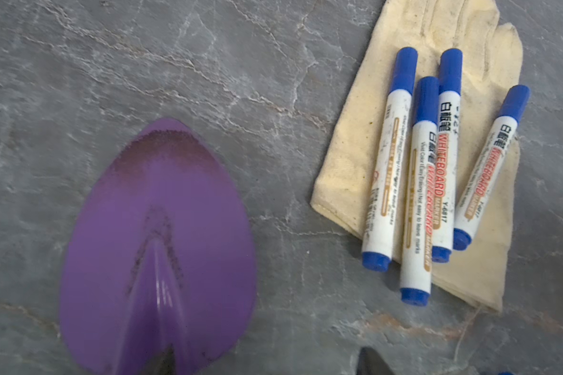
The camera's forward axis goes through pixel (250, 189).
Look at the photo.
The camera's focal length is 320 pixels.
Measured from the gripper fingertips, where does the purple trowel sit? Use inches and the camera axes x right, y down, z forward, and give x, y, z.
[-1.5, -1.5, 1.0]

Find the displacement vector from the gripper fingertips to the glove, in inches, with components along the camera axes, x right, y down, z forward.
[5.2, -7.1, 5.9]

